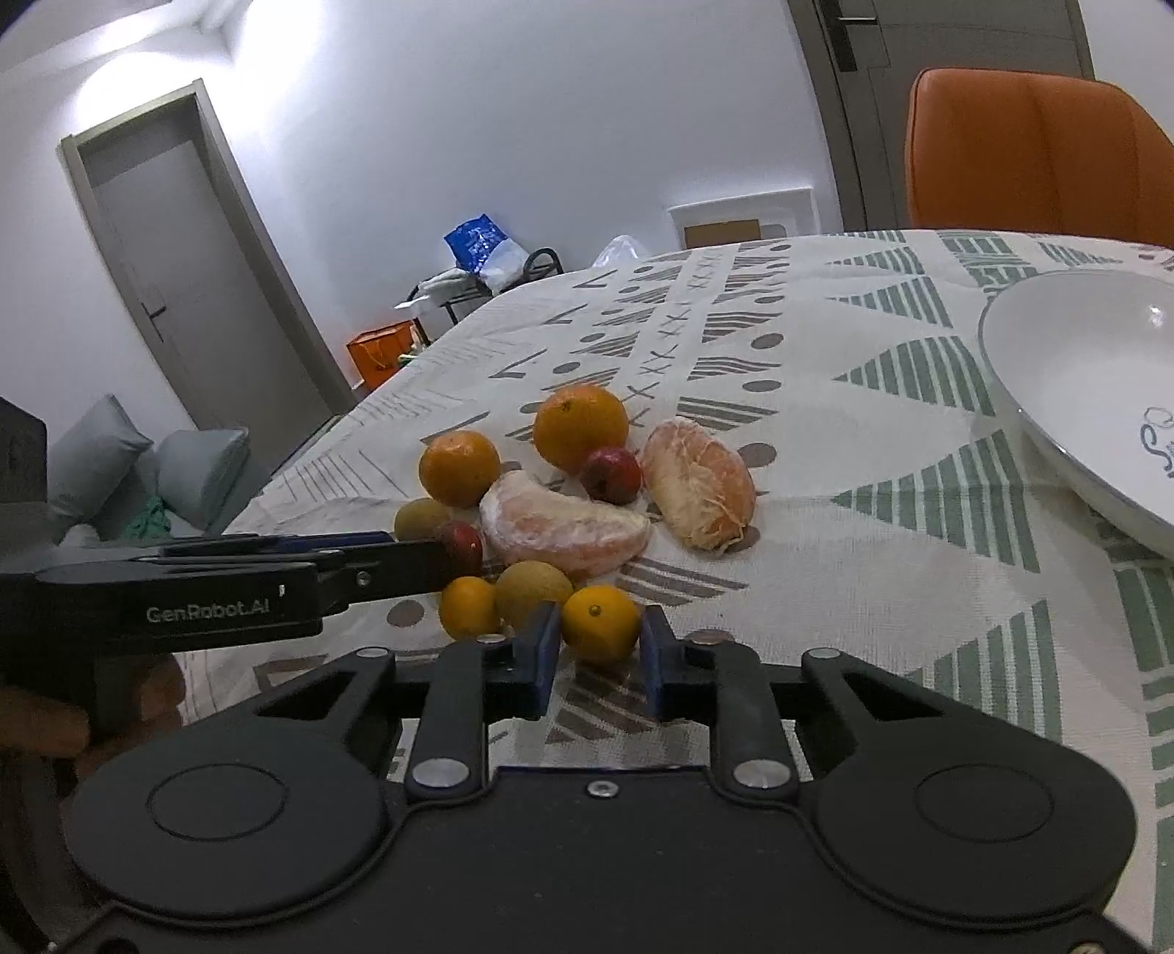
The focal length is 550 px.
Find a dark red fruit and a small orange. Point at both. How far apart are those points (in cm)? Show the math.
Dark red fruit: pixel (609, 475), depth ≈ 21.7 cm
Small orange: pixel (580, 419), depth ≈ 23.3 cm
Difference in the image plane ≈ 2.7 cm
Depth difference = 23.3 - 21.7 = 1.6 cm
Distance = √(difference in the image plane² + depth difference²) = √(2.7² + 1.6²) = 3.1 cm
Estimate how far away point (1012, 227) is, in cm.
46.1
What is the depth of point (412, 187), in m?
1.854
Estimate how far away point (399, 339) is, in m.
2.268
